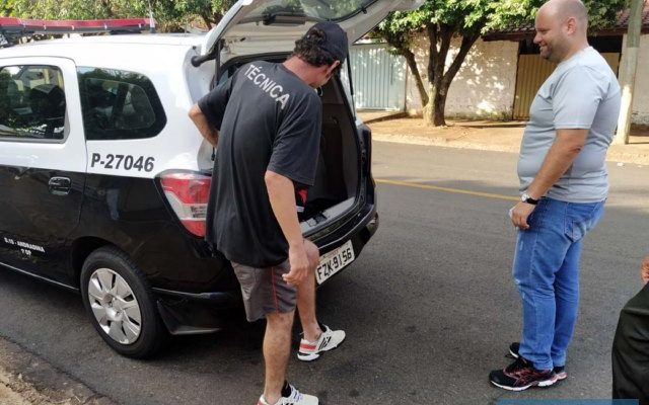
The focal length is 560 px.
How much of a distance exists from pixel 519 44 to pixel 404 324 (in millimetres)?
13499

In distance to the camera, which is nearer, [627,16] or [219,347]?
[219,347]

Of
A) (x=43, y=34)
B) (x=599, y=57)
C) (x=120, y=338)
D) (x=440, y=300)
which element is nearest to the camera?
(x=599, y=57)

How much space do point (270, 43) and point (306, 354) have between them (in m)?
1.76

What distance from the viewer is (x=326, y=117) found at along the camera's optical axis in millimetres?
3703

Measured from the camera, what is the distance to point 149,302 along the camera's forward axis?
113 inches

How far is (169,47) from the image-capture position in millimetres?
2812

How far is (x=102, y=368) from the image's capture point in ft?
10.1

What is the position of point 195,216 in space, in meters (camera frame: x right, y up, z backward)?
(-0.60, -0.06, -2.61)

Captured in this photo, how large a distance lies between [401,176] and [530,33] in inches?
323

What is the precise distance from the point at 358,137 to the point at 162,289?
62.0 inches

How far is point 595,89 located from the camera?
2.36m

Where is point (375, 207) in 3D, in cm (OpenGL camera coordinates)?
(33, -3, -364)

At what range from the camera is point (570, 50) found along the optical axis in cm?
246

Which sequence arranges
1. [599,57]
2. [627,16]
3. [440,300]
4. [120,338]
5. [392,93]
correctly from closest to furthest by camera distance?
[599,57] → [120,338] → [440,300] → [627,16] → [392,93]

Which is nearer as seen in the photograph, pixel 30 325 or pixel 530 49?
pixel 30 325

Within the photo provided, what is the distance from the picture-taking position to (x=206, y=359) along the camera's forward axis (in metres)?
3.16

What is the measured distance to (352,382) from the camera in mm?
2924

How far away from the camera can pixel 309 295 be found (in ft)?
10.1

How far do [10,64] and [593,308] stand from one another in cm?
399

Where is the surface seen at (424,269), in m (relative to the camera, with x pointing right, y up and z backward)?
(0.79, -0.53, -4.41)

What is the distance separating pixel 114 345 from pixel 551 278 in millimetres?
2372

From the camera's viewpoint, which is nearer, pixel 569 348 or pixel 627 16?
pixel 569 348
